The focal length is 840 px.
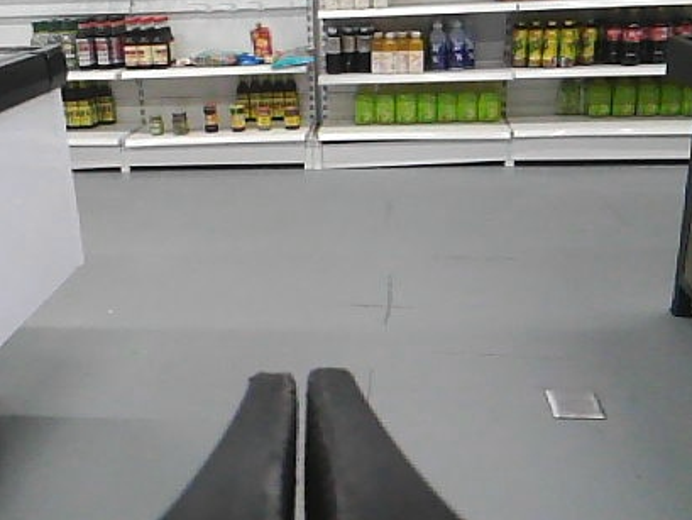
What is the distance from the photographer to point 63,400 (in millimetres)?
1984

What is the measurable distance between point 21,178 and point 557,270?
65.99 inches

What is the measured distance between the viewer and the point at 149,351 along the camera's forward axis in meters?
2.205

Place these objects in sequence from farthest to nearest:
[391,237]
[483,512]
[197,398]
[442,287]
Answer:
[391,237] → [442,287] → [197,398] → [483,512]

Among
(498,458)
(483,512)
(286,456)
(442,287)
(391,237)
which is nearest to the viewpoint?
(286,456)

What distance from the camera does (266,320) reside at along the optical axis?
2363mm

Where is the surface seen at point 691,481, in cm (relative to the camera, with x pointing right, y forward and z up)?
(65.4, 167.2, -42.1)

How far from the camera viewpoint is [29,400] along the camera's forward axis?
1.987 meters

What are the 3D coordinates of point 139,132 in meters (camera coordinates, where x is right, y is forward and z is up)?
(-1.002, 3.984, 0.616)

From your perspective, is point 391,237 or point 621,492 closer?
point 621,492

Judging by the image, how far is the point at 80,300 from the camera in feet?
8.321

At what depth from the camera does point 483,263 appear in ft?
8.920

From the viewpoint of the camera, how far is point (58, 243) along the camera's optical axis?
1.799 meters

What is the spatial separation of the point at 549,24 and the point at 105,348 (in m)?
2.543

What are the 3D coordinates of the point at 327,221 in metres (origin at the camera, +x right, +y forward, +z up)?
(-0.072, 3.152, 0.147)

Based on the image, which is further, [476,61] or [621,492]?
[476,61]

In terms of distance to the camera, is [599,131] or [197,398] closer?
[197,398]

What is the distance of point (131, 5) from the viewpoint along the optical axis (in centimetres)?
398.9

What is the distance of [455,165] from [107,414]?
2292 mm

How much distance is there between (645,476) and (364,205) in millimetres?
1811

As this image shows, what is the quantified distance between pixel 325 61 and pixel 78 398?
2.302m

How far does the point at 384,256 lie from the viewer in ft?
9.207

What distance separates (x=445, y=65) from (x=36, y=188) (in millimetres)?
2486
